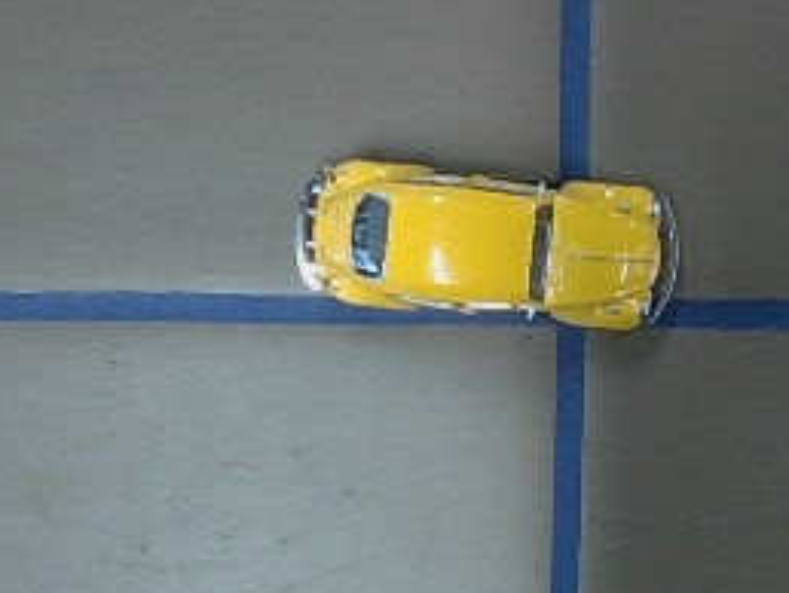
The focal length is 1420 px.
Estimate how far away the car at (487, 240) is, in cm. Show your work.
Real size ≈ 4.3 cm
Edges: (480, 312), (494, 178)
Size in the image = sqrt((494 - 480)^2 + (312 - 178)^2) = 135 px
Distance = focal length * real size / size in the image = 1420 * 4.3 / 135 = 45.2 cm
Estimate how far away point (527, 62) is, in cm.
47.3
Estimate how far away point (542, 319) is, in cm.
48.9
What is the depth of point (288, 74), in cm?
47.3
